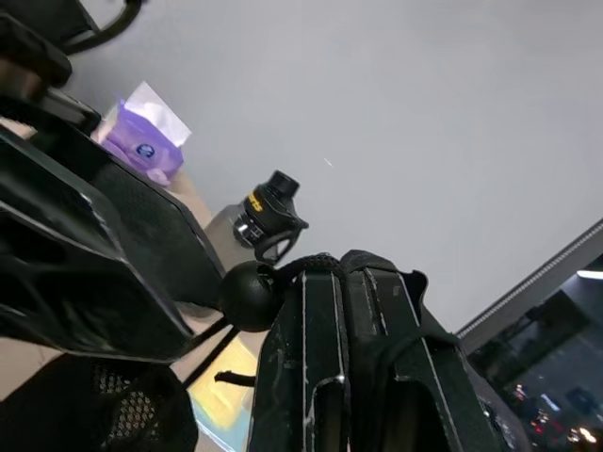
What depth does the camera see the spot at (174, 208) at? 4.5 inches
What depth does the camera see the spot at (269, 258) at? 16.7 inches
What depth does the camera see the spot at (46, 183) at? 2.7 inches
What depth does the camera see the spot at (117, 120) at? 22.1 inches
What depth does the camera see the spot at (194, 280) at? 4.3 inches
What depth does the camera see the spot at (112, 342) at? 2.8 inches
